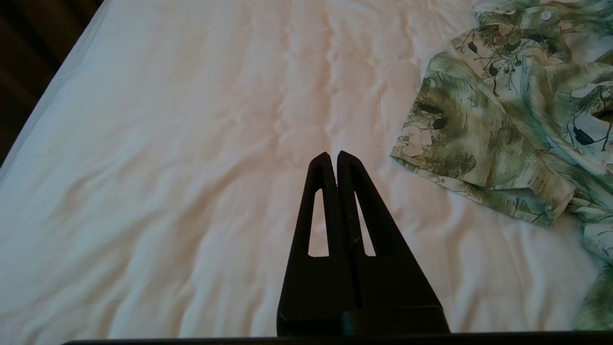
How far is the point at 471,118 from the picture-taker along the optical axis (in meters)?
0.371

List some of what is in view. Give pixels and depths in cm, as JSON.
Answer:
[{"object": "shirt sleeve", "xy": [478, 153], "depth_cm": 34.6}]

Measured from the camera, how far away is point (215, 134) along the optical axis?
37.3 centimetres

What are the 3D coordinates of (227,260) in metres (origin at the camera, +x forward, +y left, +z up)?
(0.291, 0.076, -0.079)

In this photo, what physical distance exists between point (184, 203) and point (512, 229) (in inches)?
13.15

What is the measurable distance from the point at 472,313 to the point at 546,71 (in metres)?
0.296

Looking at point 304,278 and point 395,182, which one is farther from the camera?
point 395,182

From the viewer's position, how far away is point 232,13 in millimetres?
511

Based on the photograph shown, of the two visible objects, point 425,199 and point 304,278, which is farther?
point 425,199

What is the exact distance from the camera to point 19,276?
0.894 feet

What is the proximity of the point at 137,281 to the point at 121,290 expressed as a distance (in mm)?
14

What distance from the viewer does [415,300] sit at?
0.072 m

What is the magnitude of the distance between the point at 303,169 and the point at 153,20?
1.225ft

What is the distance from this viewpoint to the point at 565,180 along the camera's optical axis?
313 mm

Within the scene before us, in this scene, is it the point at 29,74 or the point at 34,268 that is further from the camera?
the point at 29,74

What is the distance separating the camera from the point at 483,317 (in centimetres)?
26.5

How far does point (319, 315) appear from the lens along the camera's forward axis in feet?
0.232

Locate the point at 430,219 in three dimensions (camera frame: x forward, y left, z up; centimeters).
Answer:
(31.5, -12.4, -4.4)
